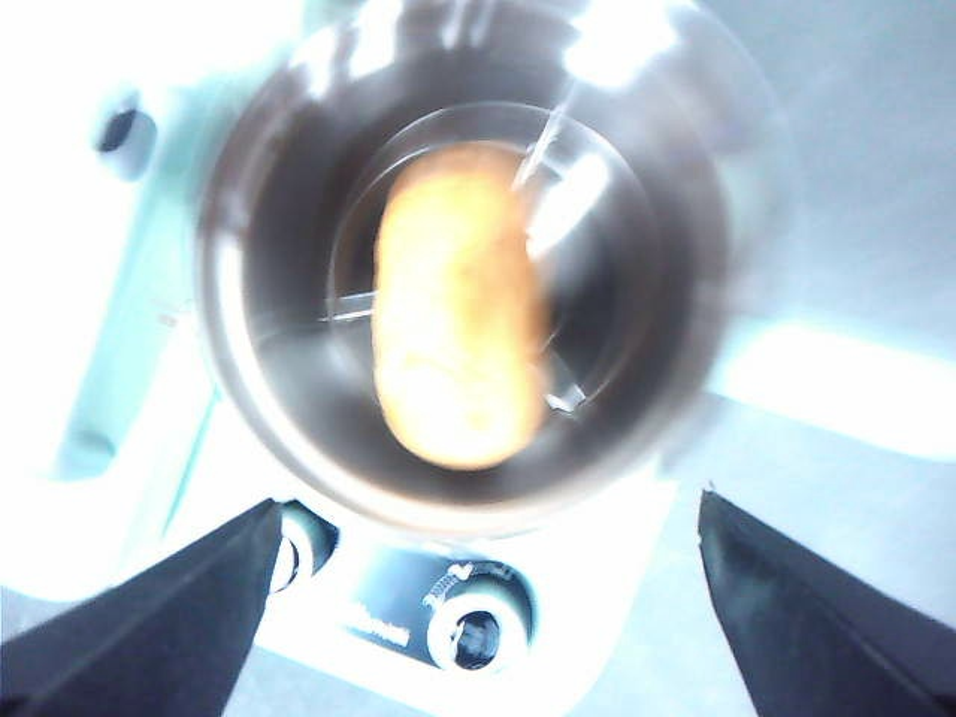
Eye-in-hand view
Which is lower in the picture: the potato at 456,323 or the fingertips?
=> the fingertips
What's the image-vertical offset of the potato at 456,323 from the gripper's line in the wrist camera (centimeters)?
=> 1.3 up
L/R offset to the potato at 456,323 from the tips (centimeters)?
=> 1.0 left
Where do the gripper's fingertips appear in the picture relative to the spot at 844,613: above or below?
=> above
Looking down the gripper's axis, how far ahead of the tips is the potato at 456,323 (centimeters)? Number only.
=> 7.3
